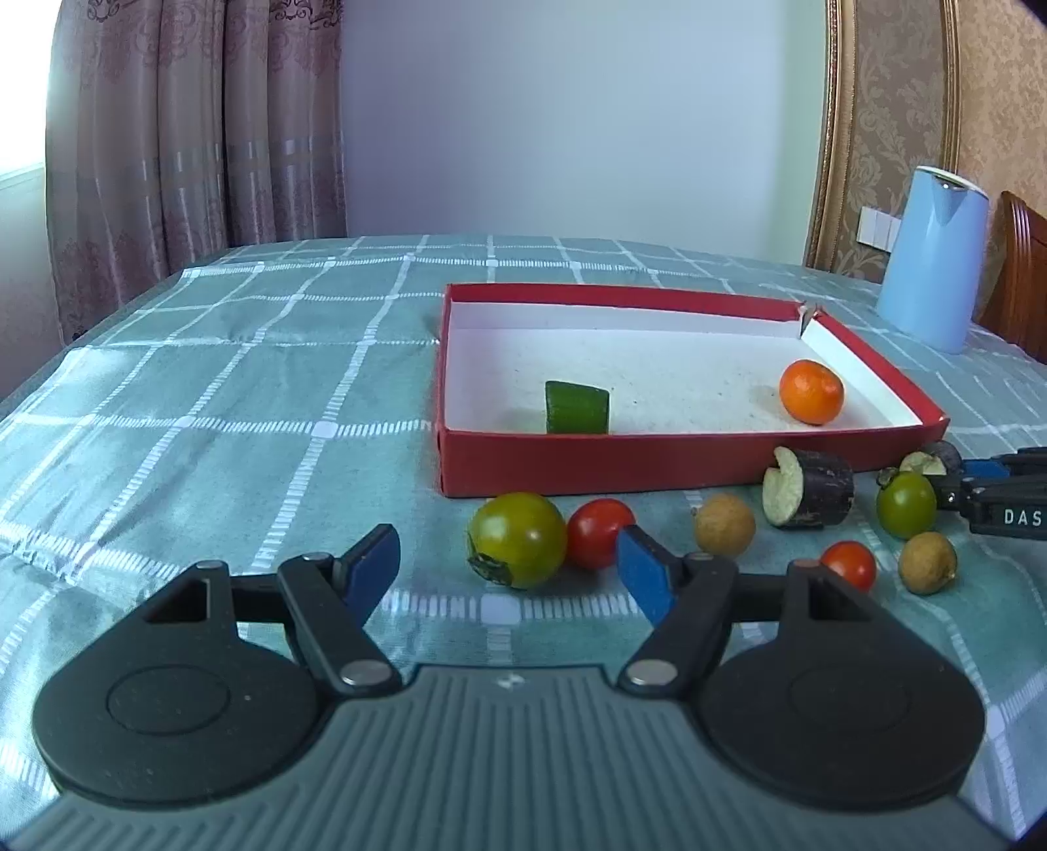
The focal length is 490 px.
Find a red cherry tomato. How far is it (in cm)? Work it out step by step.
Pixel: (594, 527)
Opposite edges: (578, 566), (613, 499)
Size in pixels = √((613 − 578)² + (566 − 499)²) = 76 px
Real size ≈ 2.8 cm
Depth = focal length × real size / size in pixels = 490 × 2.8 / 76 = 18.1 cm
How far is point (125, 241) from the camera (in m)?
0.630
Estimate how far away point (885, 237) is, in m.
0.862
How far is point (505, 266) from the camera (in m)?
0.516
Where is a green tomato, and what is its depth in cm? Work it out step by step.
Pixel: (517, 533)
Opposite edges: (467, 540), (567, 540)
Size in pixels = 567 − 467 = 100 px
Real size ≈ 3.3 cm
Depth = focal length × real size / size in pixels = 490 × 3.3 / 100 = 16.2 cm
